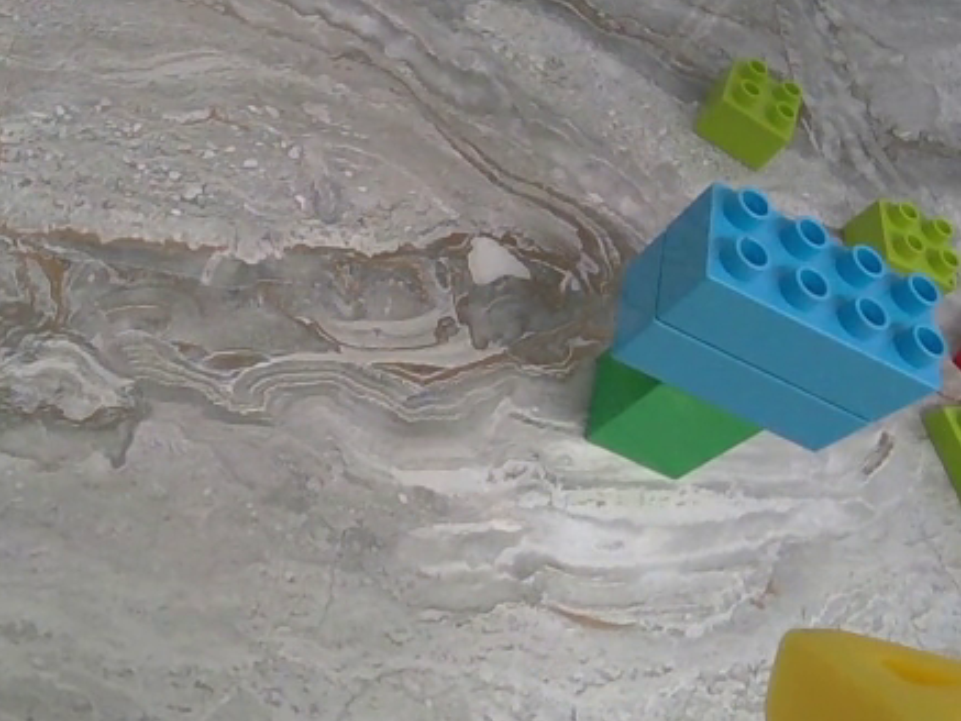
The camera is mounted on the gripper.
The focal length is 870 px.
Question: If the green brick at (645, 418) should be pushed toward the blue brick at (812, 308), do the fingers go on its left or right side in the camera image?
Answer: left

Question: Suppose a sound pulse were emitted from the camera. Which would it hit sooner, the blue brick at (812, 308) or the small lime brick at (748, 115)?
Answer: the blue brick

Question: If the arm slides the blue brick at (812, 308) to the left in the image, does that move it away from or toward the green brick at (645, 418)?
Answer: toward

